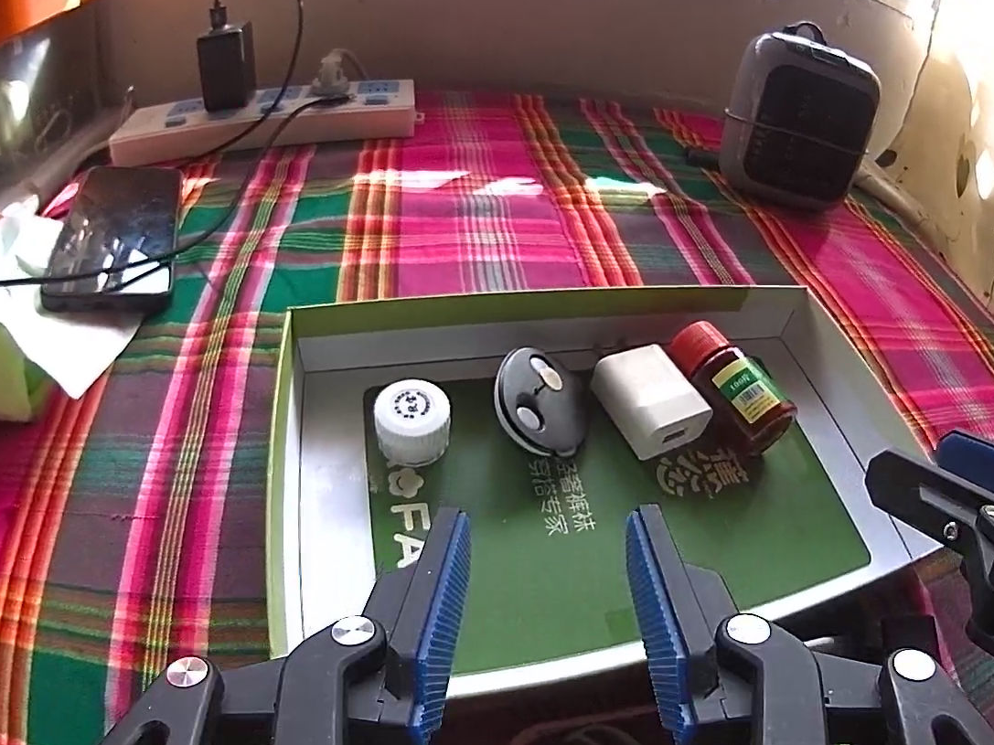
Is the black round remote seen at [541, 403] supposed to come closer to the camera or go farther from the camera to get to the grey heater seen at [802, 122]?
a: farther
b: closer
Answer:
a
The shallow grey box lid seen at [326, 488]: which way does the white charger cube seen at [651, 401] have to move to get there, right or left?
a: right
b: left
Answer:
b
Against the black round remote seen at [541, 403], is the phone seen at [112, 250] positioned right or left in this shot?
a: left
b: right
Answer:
a
